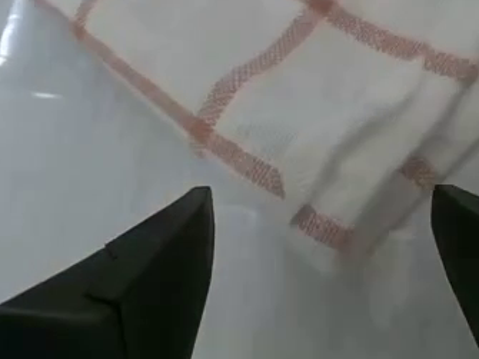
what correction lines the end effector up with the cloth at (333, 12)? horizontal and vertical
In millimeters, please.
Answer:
right: 7, then up: 41
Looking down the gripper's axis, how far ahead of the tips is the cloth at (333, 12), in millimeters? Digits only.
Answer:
53
